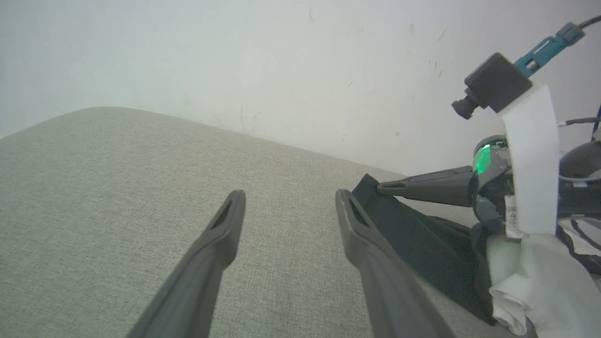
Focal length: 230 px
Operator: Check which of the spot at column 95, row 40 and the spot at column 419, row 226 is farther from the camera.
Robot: spot at column 95, row 40
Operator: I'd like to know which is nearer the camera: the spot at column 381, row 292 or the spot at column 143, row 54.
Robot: spot at column 381, row 292
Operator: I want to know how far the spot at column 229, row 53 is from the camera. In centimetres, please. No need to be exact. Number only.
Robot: 51
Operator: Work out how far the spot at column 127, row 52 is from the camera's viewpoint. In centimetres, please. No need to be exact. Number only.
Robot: 53
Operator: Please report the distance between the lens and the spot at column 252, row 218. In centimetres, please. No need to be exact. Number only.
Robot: 25
